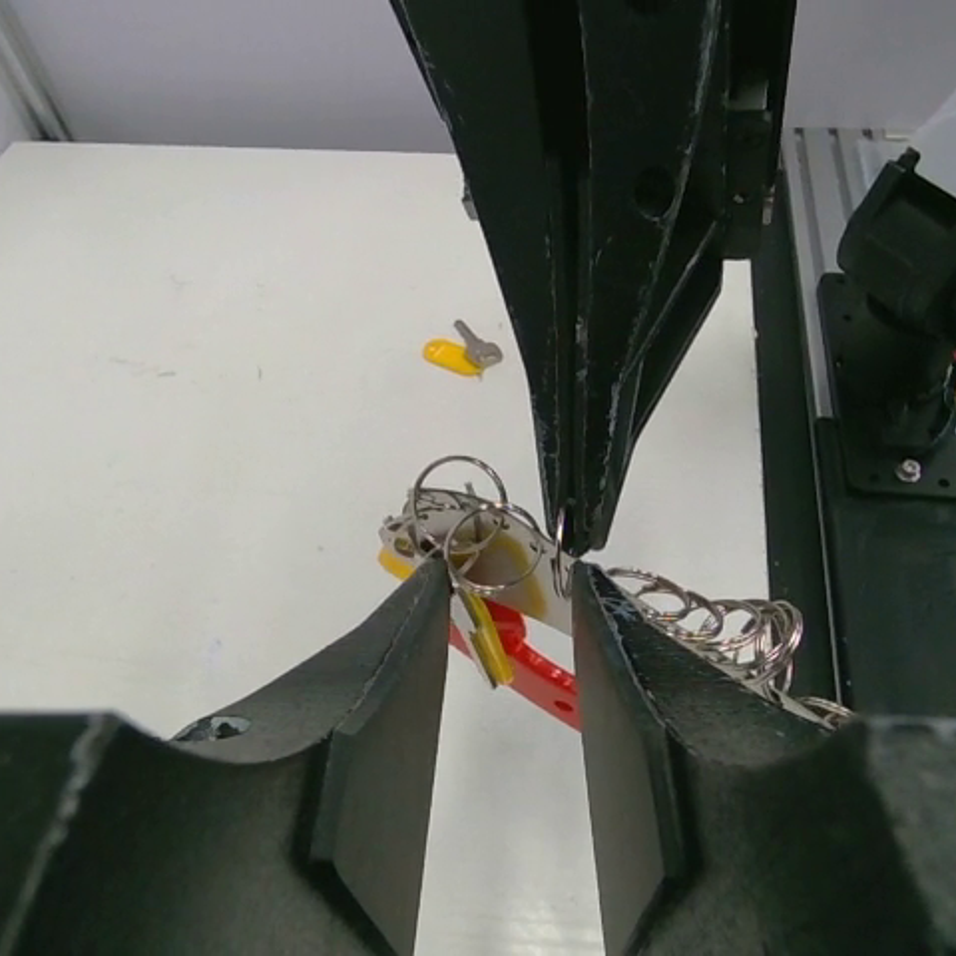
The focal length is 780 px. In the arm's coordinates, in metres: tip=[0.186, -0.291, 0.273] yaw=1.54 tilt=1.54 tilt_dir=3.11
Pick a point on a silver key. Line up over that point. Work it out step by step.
Silver key: at (482, 353)
Spot straight below the gripper: (536, 875)
Gap right in the picture ≈ -0.032 m
Gap up in the picture ≈ 0.336 m
Picture right, in the arm's axes = (cos(yaw), sin(yaw)) = (cos(1.54), sin(1.54)) = (0.031, 1.000)
Picture up, in the arm's axes = (-sin(yaw), cos(yaw)) = (-1.000, 0.031)
Move = gap right · picture right + gap up · picture up = -0.032 · (0.031, 1.000) + 0.336 · (-1.000, 0.031) = (-0.337, -0.022) m
Goal = tip + move = (0.186, -0.291) + (-0.337, -0.022) = (-0.151, -0.313) m
Length of the move = √((-0.337)² + (-0.022)²) = 0.338 m
Lined up already (within 0.02 m)? 0.338 ≥ 0.02, so no
